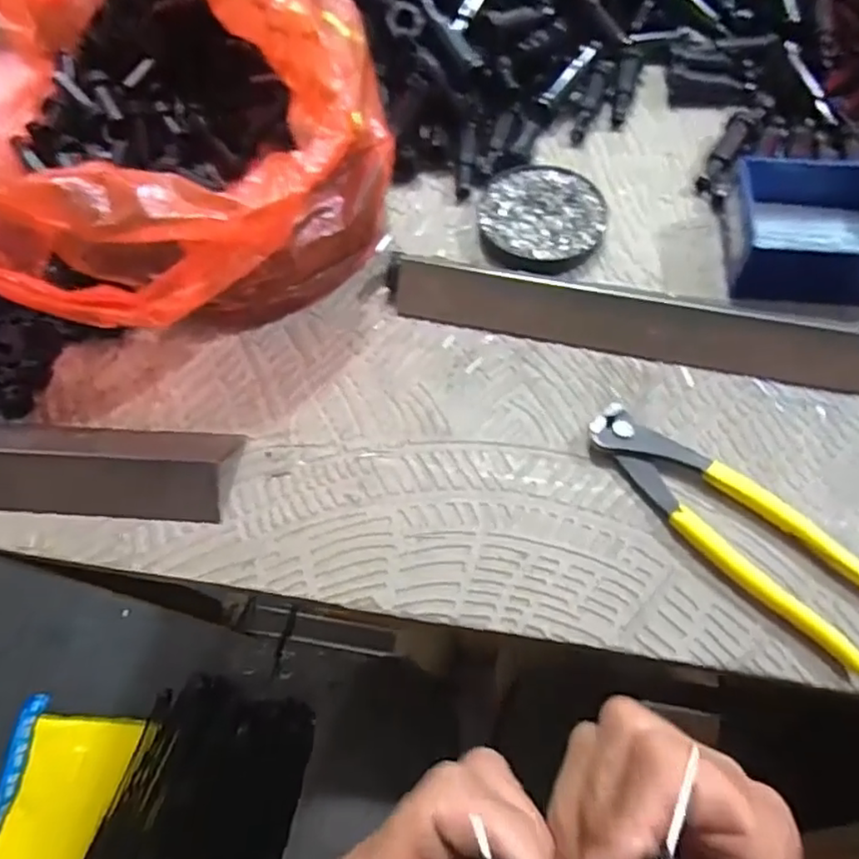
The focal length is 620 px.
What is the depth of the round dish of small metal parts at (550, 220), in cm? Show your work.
Edges: (476, 220), (607, 220)
Physical size ≈ 8.8 cm
Size in pixels = 607 - 476 = 131 px
Distance = focal length × physical size / size in pixels = 620 × 8.8 / 131 = 41.6 cm
